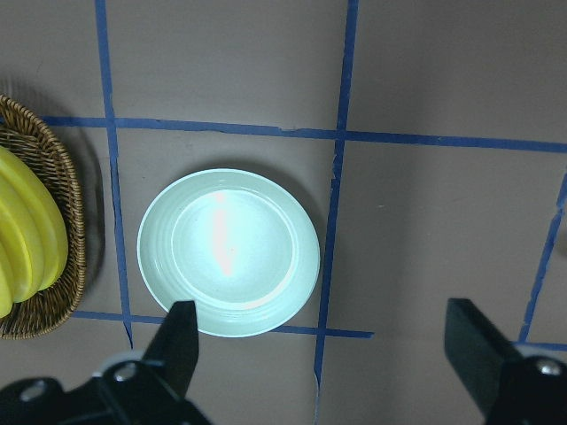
Question: Estimate the true distance between the spot at pixel (x=191, y=278) and the spot at pixel (x=297, y=309). Round it.
Answer: 13 cm.

Question: How far is the spot at pixel (x=191, y=278) from me, looking through this camera? Round it.
Answer: 47 cm.

Question: Give me the range from the camera to the spot at pixel (x=345, y=59). Round it.
Answer: 40 cm.

Question: need distance the spot at pixel (x=98, y=280) to the spot at pixel (x=102, y=382)
Round it.
Answer: 43 cm.

Question: Check whether the distance from the camera to the spot at pixel (x=493, y=382) exceeds 7 cm. Write 1 for yes and 0 for no.
Answer: 1

Question: Depth reading at the spot at pixel (x=297, y=309)? Round it.
Answer: 46 cm.

